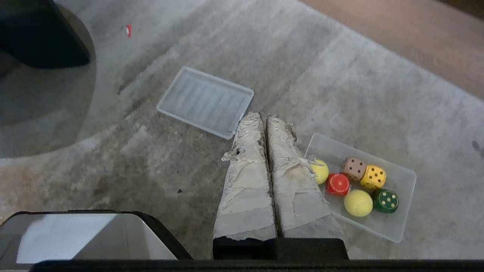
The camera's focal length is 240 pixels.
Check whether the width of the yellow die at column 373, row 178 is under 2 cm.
nope
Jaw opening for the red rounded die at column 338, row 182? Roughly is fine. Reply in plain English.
The red rounded die at column 338, row 182 is roughly 6 cm across.
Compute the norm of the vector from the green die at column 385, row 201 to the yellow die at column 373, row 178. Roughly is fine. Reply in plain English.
The Euclidean distance from the green die at column 385, row 201 to the yellow die at column 373, row 178 measures 6 cm.
